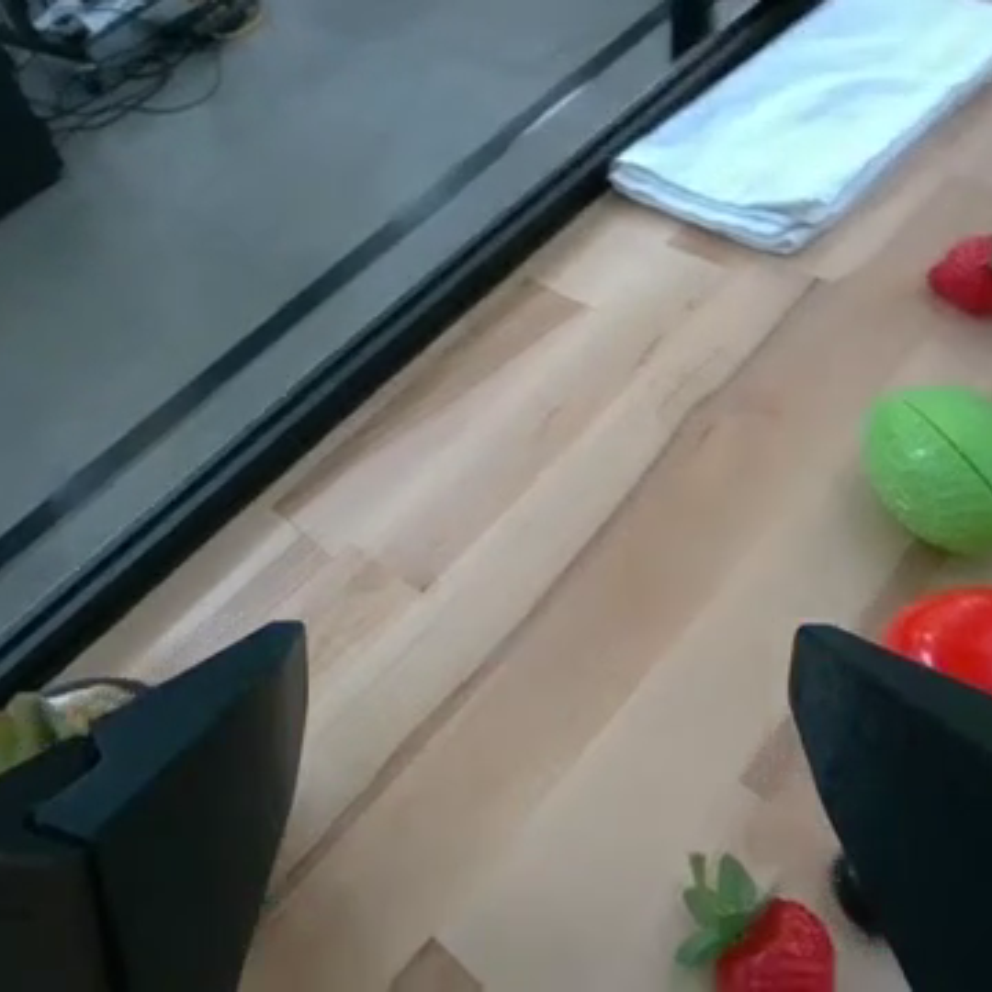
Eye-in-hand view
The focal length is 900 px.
Projected onto the approach axis, the distance from the fingertips to the green ball at pixel (957, 472) comes to 6.8 in.
The gap between the jaw tips and the red tomato at pixel (987, 657) is about 7.6 in.
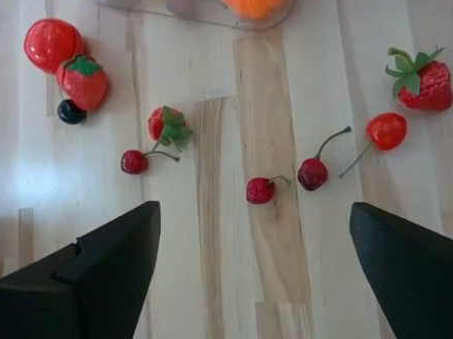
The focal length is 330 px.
Projected onto the approach axis, the distance from the fingertips to the red tomato-like ball comes to 9.2 in.
The gap between the jaw tips and the small dark berry is about 10.7 in.
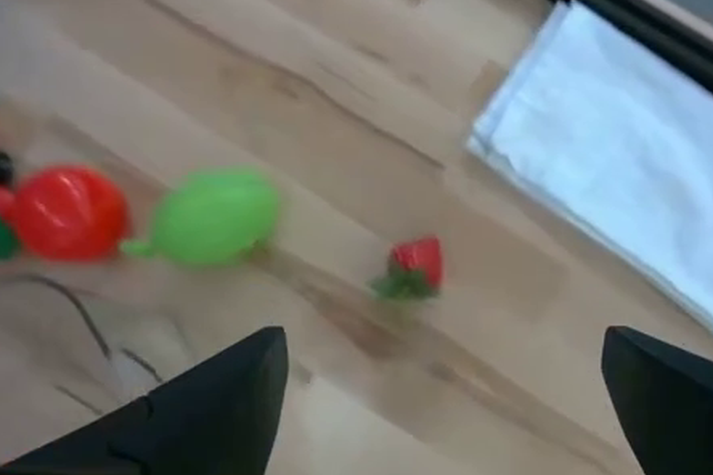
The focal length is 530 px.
Projected onto the approach axis, the distance from the fingertips to the red tomato comes to 6.6 in.
The gap between the jaw tips and the small strawberry is about 6.7 in.
